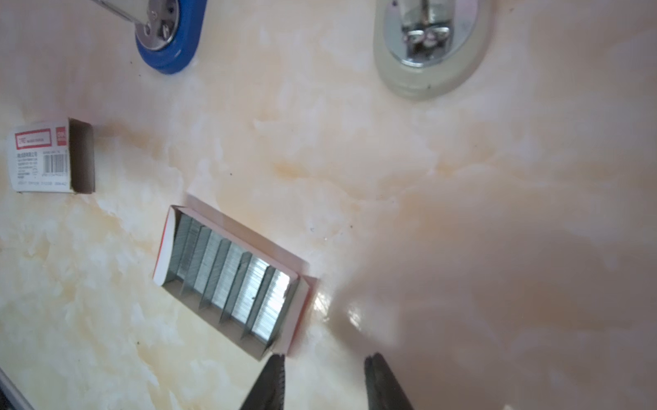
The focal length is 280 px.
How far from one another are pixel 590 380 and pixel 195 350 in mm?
163

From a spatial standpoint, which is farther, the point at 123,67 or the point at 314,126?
the point at 123,67

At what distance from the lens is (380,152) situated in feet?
0.351

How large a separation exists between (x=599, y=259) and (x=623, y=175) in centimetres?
2.4

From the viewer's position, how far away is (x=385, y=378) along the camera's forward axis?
0.078m

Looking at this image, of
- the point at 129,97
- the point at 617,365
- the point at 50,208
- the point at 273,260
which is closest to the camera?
the point at 617,365

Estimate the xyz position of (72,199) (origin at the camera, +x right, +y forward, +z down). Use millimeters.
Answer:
(-165, 176, -3)

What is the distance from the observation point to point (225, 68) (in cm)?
13.1

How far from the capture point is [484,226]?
9.5 centimetres

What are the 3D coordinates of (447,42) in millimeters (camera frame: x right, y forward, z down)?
(38, 90, -48)

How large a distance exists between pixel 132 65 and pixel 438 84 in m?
0.160

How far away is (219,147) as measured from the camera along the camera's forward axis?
13.4 cm

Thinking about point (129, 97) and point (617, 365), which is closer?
point (617, 365)

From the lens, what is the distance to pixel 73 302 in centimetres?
18.0

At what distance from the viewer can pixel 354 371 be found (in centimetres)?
11.3

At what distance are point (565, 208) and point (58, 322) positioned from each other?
288 millimetres

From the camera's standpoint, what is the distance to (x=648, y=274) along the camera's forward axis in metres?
0.081

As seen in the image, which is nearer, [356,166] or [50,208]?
[356,166]

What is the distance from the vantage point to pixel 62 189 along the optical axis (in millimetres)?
161

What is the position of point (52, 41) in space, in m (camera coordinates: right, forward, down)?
(-0.178, 0.178, -0.098)

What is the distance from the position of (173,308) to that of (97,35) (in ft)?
0.508

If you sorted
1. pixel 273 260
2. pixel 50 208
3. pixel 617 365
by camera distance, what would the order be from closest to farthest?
pixel 617 365 → pixel 273 260 → pixel 50 208

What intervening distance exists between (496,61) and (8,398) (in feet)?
1.261
